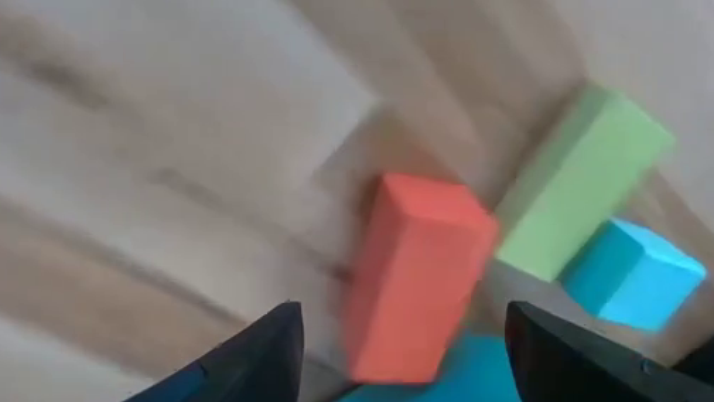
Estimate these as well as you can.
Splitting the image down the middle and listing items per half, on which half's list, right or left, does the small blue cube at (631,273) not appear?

left

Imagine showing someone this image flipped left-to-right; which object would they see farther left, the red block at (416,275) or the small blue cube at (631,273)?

the small blue cube

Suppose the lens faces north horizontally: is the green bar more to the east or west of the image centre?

east

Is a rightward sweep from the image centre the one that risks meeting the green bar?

yes

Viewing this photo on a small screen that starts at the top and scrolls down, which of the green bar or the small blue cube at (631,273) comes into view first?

the green bar

